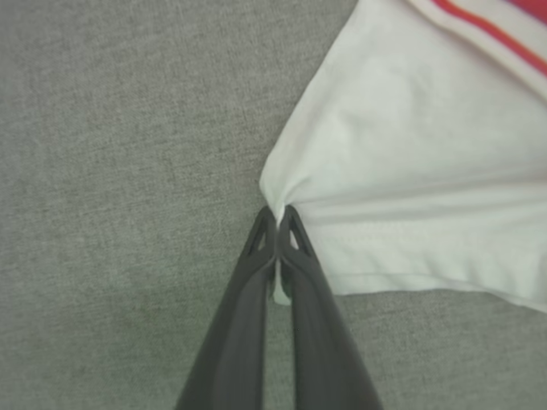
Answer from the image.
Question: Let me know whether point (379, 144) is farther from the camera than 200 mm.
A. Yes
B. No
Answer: B

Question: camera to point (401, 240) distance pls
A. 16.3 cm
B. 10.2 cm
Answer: B

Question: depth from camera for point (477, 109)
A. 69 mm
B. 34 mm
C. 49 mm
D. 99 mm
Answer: D

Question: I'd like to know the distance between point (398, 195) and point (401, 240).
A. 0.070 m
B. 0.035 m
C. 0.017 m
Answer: C

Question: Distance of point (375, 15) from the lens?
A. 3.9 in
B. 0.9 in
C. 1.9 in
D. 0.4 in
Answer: A

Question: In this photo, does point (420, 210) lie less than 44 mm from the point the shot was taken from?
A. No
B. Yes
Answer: A

